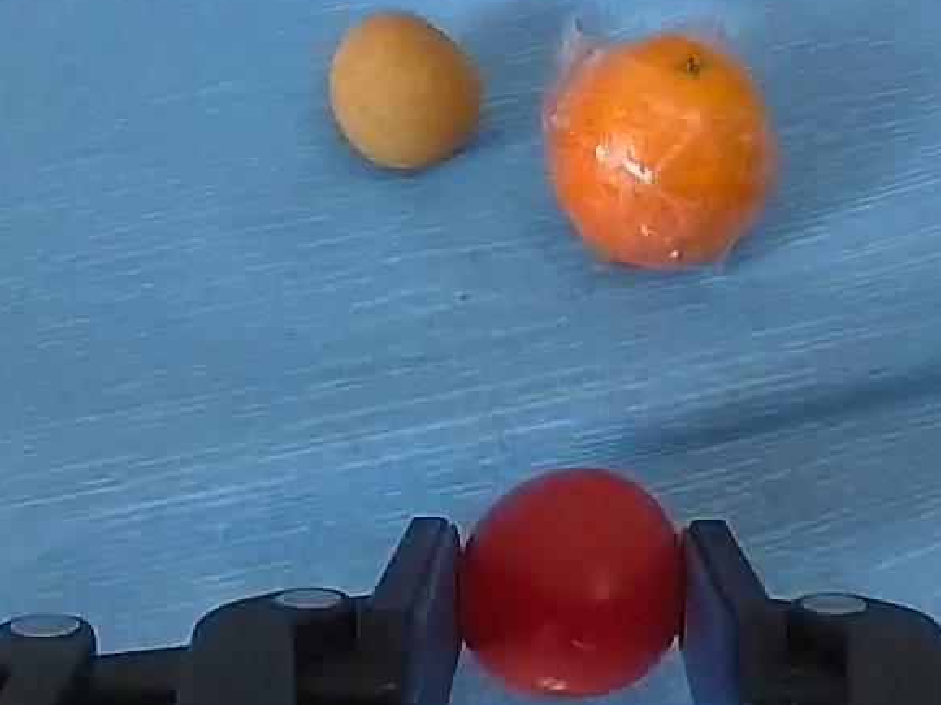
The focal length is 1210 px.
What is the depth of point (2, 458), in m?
0.183
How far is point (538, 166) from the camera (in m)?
0.219
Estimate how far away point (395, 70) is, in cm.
20.7
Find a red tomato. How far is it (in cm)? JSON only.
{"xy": [569, 580], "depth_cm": 13.7}
